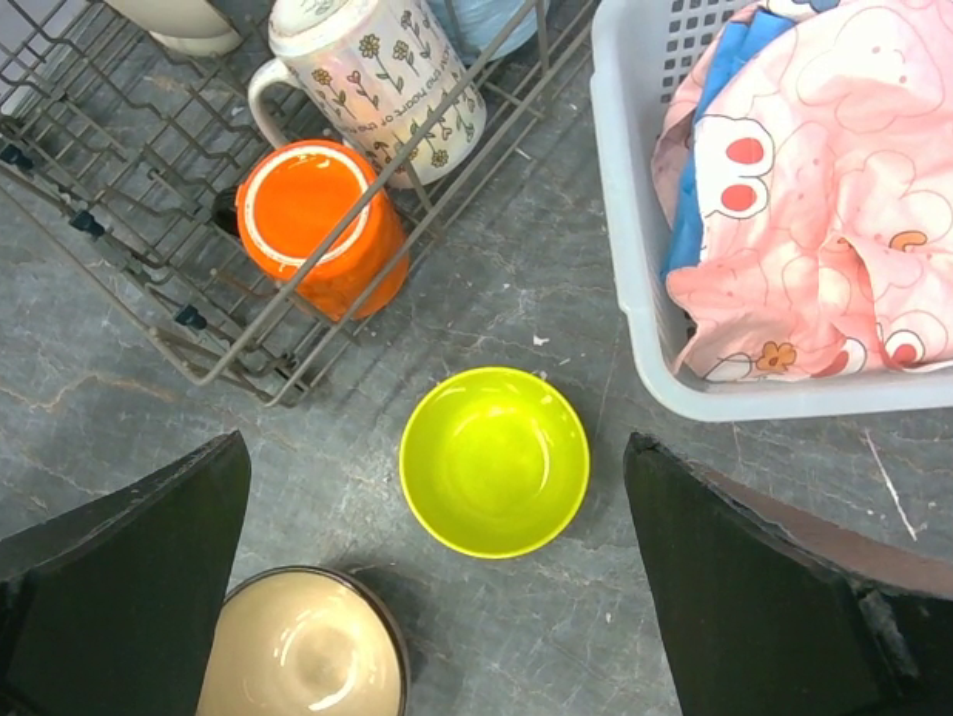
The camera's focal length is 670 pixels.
The lime-green bowl at pixel (492, 443) — how wide is it in reality in centimeters?
Answer:
11.3
I'd like to know which is nearer the camera: the flowered white mug at pixel (366, 54) or the tan bowl at pixel (307, 672).
Answer:
flowered white mug
closest to cam between the orange mug at pixel (307, 184) and the lime-green bowl at pixel (492, 443)?
Answer:
orange mug
